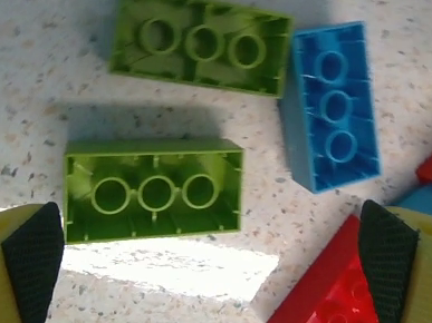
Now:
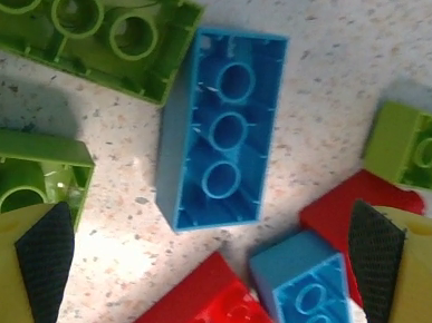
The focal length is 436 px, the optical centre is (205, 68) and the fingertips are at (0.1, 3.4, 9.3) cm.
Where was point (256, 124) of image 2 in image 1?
[357, 97]
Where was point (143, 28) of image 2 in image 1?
[251, 43]
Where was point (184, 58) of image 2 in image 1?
[288, 57]
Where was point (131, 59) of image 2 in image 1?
[248, 67]
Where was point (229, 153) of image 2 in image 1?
[341, 123]
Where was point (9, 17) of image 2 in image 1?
[160, 57]
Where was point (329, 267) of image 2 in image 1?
out of view
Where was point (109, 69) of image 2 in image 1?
[234, 78]
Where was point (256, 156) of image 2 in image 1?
[364, 121]
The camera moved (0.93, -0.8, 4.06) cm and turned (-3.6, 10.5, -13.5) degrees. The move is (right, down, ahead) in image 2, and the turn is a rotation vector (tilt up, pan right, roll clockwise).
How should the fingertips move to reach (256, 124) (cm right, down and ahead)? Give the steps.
Same point in image 1: (357, 97)
Lens distortion: small
Without the rotation = (357, 97) rotated by (3.6, -10.5, 13.5) degrees = (265, 93)
Shift in y = 93 - 124 = -31 px
Pixels from centre = 93 - 68 = 25 px
Depth = (focal length · move down - pixels from centre · move ahead) / shift = (436 · (-0.8) - 25 · 4.06) / (-31) = (-348.8 - 101.5) / (-31) = -450.3 / (-31) = 14.5 cm
Right of the camera = (x - centre x) · depth / focal length = (256 - 205) · 14.5 / 436 = 1.7 cm
Down from the camera = (y - centre y) · depth / focal length = (124 - 68) · 14.5 / 436 = 1.9 cm
Offset = (right, down, depth) - fingertips = (1.7, 1.9, 14.5) - (0.1, 3.4, 9.3) = (1.6, -1.5, 5.2) cm
Between the fingers? no
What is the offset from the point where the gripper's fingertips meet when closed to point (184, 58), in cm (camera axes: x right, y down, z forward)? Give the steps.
Same point in image 1: (288, 57)
Lens distortion: small
Without the rotation = (288, 57) rotated by (3.6, -10.5, 13.5) degrees = (211, 40)
Shift in x = 211 - 184 = 27 px
Pixels from centre = 211 - 205 = 6 px
Depth = (focal length · move right - pixels from centre · move ahead) / shift = (436 · 0.93 - 6 · 4.06) / 27 = (405.48 - 24.36) / 27 = 381.12 / 27 = 14.1 cm
Right of the camera = (x - centre x) · depth / focal length = (184 - 205) · 14.1 / 436 = -0.7 cm
Down from the camera = (y - centre y) · depth / focal length = (58 - 68) · 14.1 / 436 = -0.3 cm
Offset = (right, down, depth) - fingertips = (-0.7, -0.3, 14.1) - (0.1, 3.4, 9.3) = (-0.8, -3.7, 4.8) cm
Between the fingers? no
